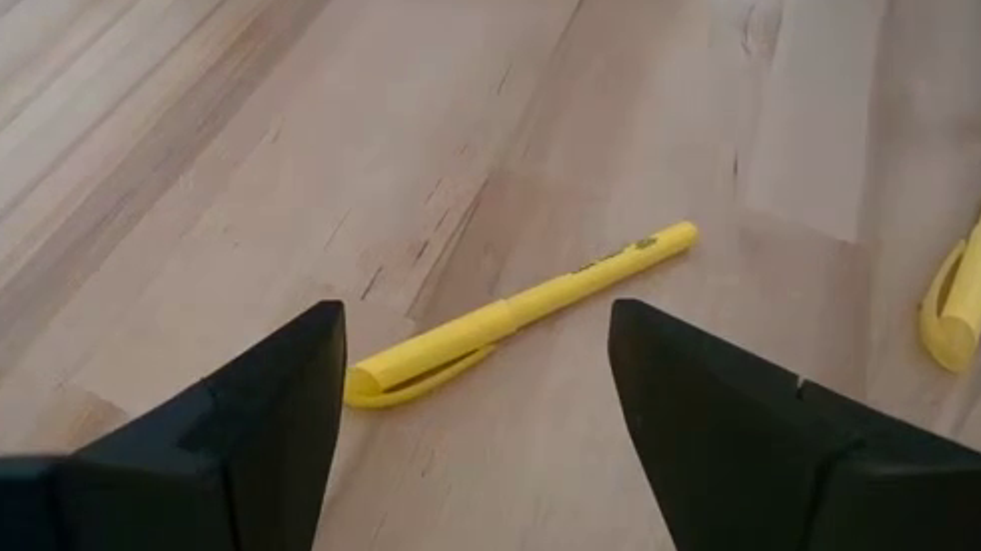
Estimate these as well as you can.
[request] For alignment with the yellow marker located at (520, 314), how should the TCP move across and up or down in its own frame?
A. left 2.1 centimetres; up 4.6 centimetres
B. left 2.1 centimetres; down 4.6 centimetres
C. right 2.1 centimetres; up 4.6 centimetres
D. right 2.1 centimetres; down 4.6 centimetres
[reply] D. right 2.1 centimetres; down 4.6 centimetres
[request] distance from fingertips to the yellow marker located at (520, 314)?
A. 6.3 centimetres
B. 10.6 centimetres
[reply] B. 10.6 centimetres
